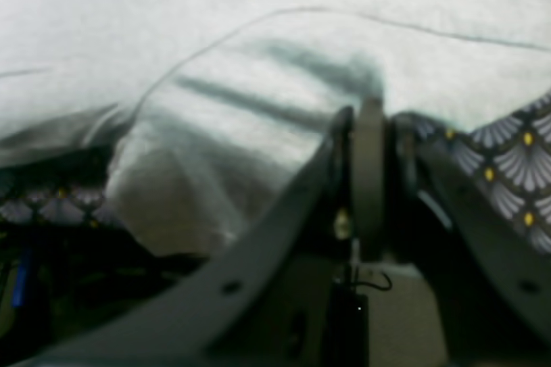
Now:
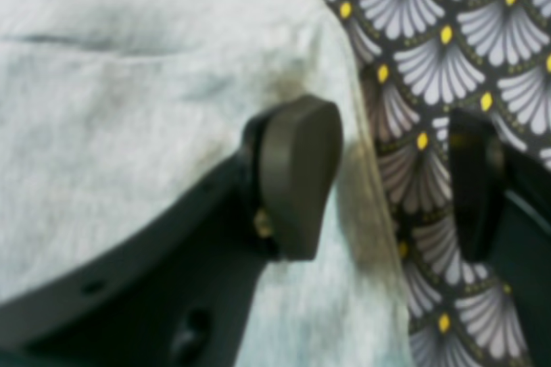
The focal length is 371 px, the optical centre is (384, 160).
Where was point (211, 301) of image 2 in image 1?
on the gripper
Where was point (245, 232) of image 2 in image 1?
on the gripper
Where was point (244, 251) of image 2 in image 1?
on the gripper
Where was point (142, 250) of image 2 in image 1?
on the gripper
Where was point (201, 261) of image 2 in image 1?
on the gripper
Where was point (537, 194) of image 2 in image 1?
on the gripper
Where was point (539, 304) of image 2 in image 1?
on the gripper
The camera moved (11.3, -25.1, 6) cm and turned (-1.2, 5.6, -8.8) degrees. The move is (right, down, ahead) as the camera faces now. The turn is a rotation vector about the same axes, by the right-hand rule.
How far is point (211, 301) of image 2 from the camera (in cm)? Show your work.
In image 1: it moves with the camera, so can't triangulate
Depth by eye ~ 7.1 cm
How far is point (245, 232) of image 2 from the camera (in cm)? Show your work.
In image 1: it moves with the camera, so can't triangulate
Depth by eye ~ 8.3 cm
